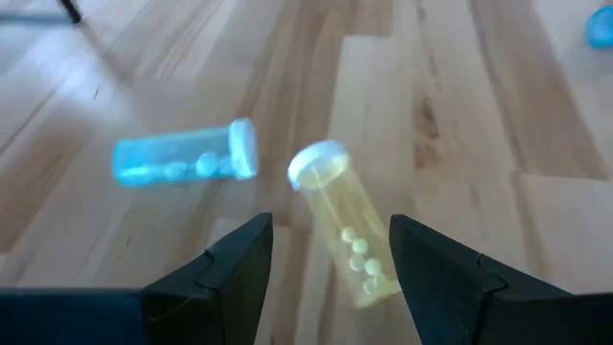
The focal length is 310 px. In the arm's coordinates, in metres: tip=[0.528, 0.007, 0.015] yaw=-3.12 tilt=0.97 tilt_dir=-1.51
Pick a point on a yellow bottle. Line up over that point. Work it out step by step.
Yellow bottle: at (347, 236)
Where the gripper would land: (336, 254)
Error right in the picture ≈ 0.004 m
Error up in the picture ≈ 0.007 m
Picture right, in the arm's axes = (cos(yaw), sin(yaw)) = (cos(-3.12), sin(-3.12)) = (-1.000, -0.022)
Picture up, in the arm's axes = (-sin(yaw), cos(yaw)) = (0.022, -1.000)
Move = error right × picture right + error up × picture up = 0.004 × (-1.000, -0.022) + 0.007 × (0.022, -1.000) = (-0.004, -0.007) m
Target = tip + move = (0.528, 0.007) + (-0.004, -0.007) = (0.524, 0.000) m
Length of the move = √((-0.004)² + (-0.007)²) = 0.008 m
Lined up before moving (within 0.02 m)? 0.008 < 0.02, so yes
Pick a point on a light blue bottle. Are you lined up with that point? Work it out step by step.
Light blue bottle: at (184, 162)
Where the gripper would land: (336, 254)
Error right in the picture ≈ -0.070 m
Error up in the picture ≈ 0.043 m
Picture right, in the arm's axes = (cos(yaw), sin(yaw)) = (cos(-3.12), sin(-3.12)) = (-1.000, -0.022)
Picture up, in the arm's axes = (-sin(yaw), cos(yaw)) = (0.022, -1.000)
Move = error right × picture right + error up × picture up = -0.070 × (-1.000, -0.022) + 0.043 × (0.022, -1.000) = (0.071, -0.041) m
Target = tip + move = (0.528, 0.007) + (0.071, -0.041) = (0.599, -0.034) m
Length of the move = √(0.071² + (-0.041)²) = 0.082 m
Lined up (within 0.02 m)? 0.082 ≥ 0.02, so no
